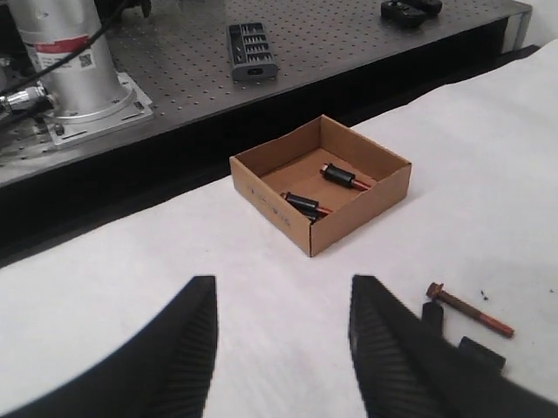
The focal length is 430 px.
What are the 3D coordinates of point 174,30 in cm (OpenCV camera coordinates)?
(-19.5, -29.8, 80.8)

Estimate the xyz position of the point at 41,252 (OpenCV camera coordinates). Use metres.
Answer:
(-0.260, 0.069, 0.475)

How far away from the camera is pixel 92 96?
1.790ft

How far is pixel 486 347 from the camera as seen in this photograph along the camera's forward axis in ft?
1.176

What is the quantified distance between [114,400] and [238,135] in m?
0.558

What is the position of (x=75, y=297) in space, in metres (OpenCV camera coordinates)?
(-0.199, 0.104, 0.423)

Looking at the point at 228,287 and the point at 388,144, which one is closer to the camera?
the point at 228,287

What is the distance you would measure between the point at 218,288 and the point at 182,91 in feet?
1.056

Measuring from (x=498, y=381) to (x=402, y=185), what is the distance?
43.3 centimetres

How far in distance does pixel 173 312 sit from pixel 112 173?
18.99 inches

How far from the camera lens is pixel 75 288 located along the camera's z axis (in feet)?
1.414

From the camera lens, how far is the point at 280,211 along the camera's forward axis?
45.5 cm

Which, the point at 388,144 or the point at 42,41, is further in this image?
the point at 388,144

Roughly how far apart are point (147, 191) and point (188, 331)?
19.36 inches

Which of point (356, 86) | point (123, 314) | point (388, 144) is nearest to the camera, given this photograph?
point (123, 314)

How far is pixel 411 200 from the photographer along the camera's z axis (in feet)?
1.645

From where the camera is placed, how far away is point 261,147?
52.8 centimetres

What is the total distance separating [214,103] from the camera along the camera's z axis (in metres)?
0.593

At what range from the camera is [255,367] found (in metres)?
0.358

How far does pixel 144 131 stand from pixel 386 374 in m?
0.510

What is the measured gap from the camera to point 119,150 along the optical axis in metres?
0.526

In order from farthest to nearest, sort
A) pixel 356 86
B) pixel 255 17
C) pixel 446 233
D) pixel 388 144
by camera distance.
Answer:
pixel 255 17, pixel 356 86, pixel 388 144, pixel 446 233
